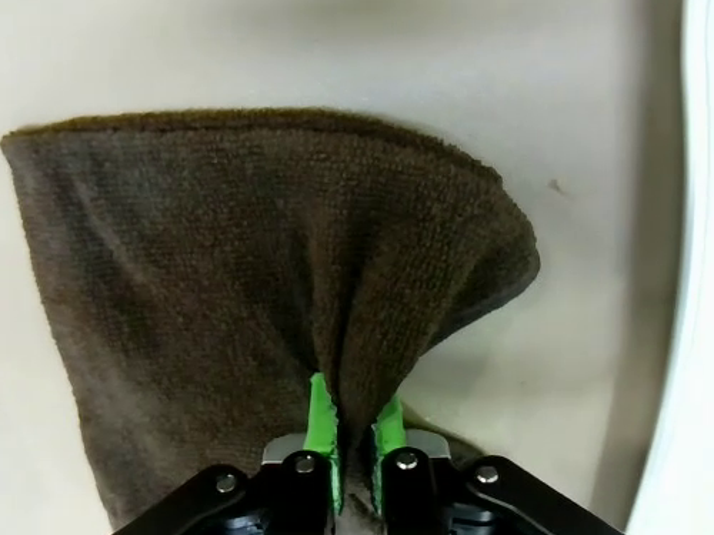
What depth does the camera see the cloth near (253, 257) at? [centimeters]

13.3 cm

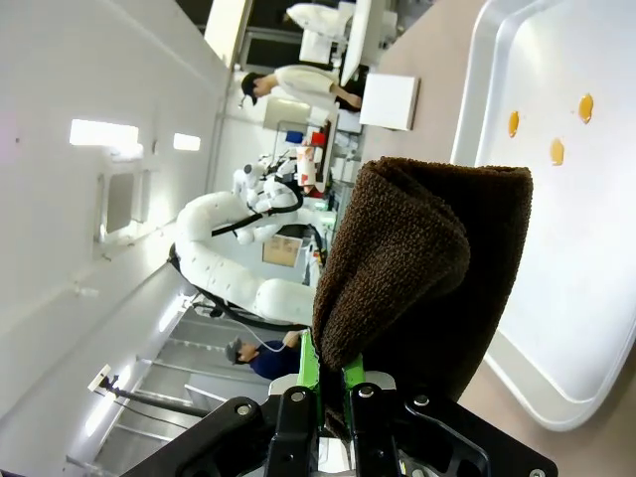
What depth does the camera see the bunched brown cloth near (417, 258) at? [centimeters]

10.7 cm

